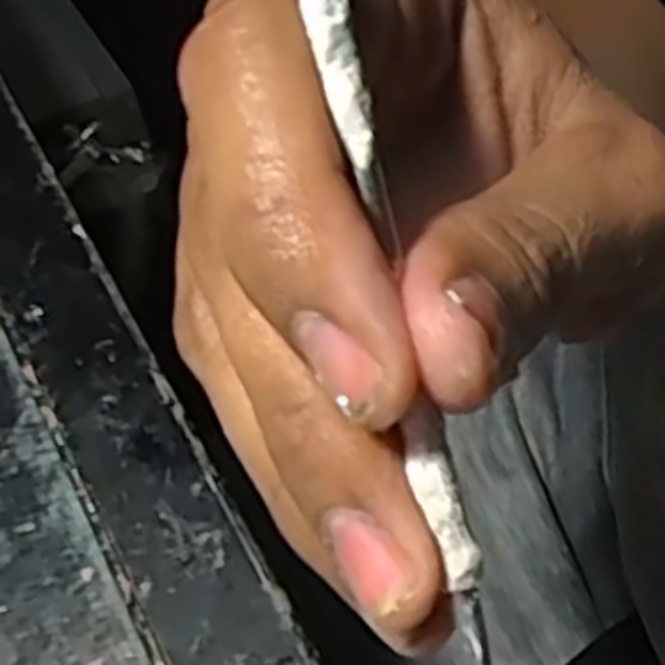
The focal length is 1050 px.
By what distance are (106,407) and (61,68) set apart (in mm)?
390

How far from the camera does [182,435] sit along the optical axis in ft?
1.026

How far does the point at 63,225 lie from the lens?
36.7cm

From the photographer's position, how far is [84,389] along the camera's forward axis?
1.064 feet

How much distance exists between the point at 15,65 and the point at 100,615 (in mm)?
441

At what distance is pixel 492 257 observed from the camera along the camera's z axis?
14.0cm

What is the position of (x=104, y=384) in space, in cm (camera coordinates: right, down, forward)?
(-6.7, 1.5, 32.4)

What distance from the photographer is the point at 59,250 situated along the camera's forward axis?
0.361m

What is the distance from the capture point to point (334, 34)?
132 millimetres

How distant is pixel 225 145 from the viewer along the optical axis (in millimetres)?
130

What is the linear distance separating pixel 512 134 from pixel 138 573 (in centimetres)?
16.9

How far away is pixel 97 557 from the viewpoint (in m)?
0.291

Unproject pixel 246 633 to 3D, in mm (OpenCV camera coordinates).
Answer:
(-21, 76, 273)

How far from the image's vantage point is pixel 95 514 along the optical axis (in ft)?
0.990

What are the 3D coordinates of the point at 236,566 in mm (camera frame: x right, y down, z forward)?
(-25, 62, 285)
